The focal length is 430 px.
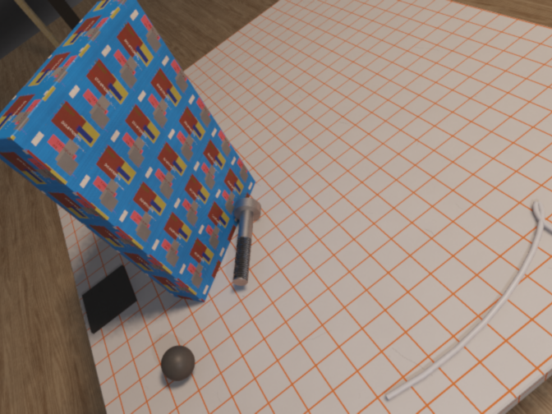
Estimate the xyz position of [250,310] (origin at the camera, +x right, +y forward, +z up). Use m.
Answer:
(-0.031, 0.531, -0.129)

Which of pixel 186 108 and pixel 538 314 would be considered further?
pixel 186 108

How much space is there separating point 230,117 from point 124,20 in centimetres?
37.1

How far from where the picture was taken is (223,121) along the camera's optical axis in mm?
794

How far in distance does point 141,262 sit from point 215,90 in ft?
1.555

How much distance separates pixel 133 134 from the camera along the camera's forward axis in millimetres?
446

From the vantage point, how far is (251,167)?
68.7 centimetres

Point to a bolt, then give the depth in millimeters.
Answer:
[246,217], 589 millimeters

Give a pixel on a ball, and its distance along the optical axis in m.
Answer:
(177, 363), 0.484 m

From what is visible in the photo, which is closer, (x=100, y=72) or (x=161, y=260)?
(x=100, y=72)

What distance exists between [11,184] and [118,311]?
2.246 m

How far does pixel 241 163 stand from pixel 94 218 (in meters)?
0.249

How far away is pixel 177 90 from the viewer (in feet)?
1.644

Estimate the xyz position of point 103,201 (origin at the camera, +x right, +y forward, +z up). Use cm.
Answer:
(-16.9, 41.7, 0.5)

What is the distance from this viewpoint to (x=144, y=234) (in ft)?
1.531

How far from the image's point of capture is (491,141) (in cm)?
54.4

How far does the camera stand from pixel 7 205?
7.528 ft

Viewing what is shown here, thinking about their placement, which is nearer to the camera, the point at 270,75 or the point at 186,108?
the point at 186,108

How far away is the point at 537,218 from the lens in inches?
18.11

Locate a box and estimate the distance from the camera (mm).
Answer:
(128, 149), 442 mm
